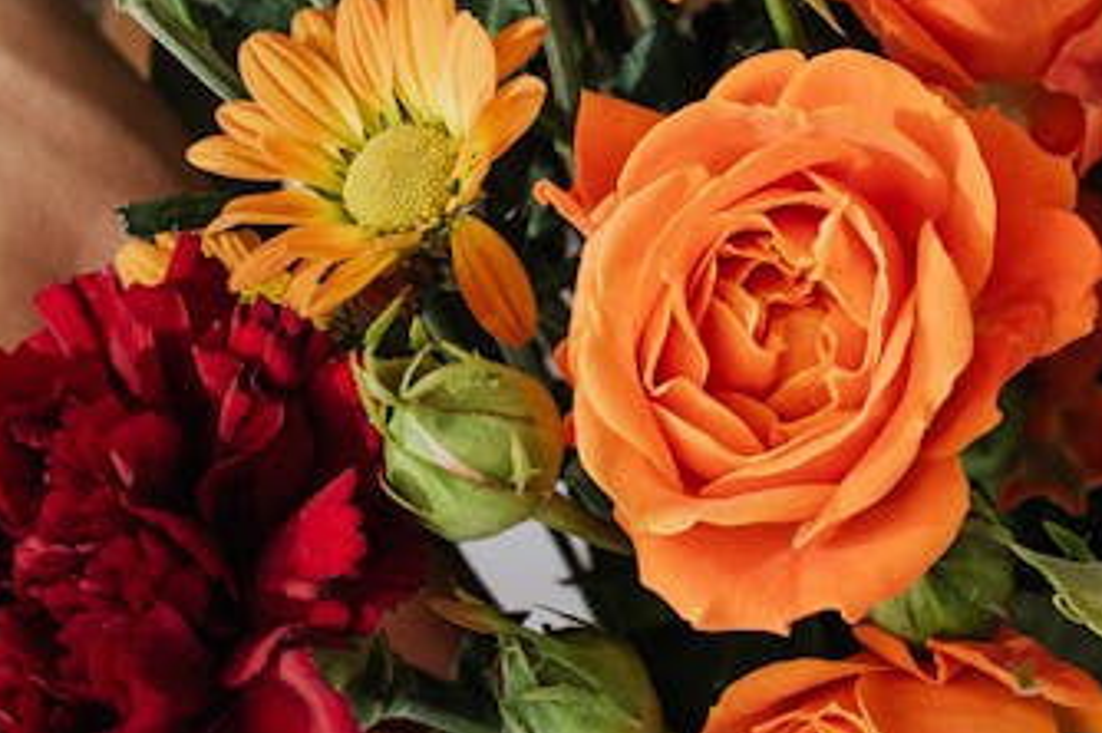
The estimated depth of the orange rose at <810, 325> from the camera is 0.495 m.
The depth at point <341, 236> is 0.521 m.
The z-distance from the camera to point <94, 411> is 0.497 m.
Point <166, 602> appears at a camera distance of 0.494 m.
The vector from point <321, 516> to the orange rose at <810, 325> has a length of 0.053 m.
As the crow flies, point <341, 236> to point <166, 602> is 0.048 m.
Along the camera's viewing axis, point <321, 516> is 0.496 m out.
